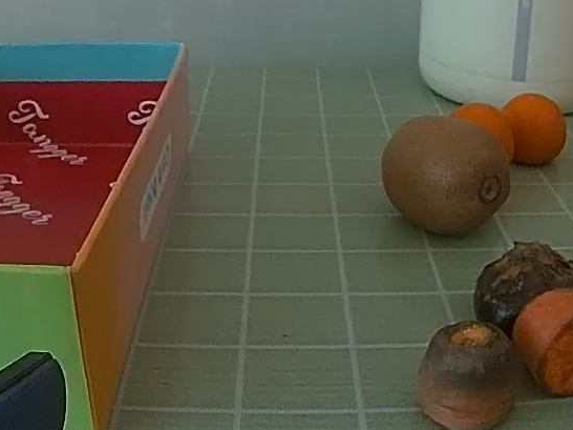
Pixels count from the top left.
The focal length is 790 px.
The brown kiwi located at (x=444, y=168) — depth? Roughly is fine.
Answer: It's 0.32 meters away.
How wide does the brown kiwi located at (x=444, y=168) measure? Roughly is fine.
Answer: It measures about 0.06 meters.
